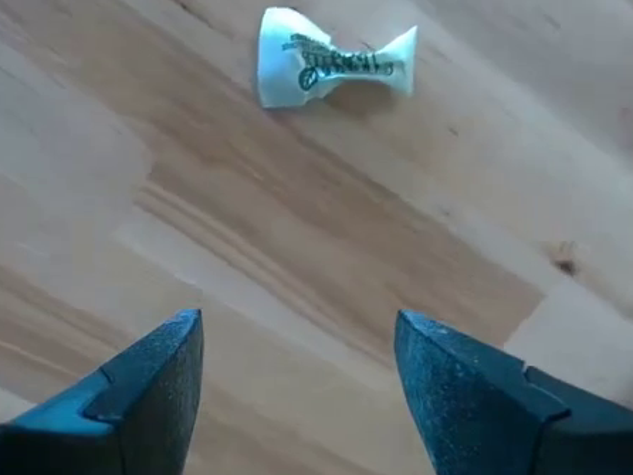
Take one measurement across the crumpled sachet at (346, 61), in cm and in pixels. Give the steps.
Real span ~ 5.5 cm
Edges: (257, 57), (413, 65)
Apparent span = sqrt((413 - 257)**2 + (65 - 57)**2) = 156 px
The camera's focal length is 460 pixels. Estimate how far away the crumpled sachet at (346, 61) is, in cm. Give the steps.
Distance = focal length * real span / apparent span = 460 * 5.5 / 156 = 16.2 cm
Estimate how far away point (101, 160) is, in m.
0.178
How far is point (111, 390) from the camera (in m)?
0.067
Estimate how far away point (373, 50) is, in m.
0.169
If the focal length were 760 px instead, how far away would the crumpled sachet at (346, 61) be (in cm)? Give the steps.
Distance = focal length * real span / apparent span = 760 * 5.5 / 156 = 26.8 cm
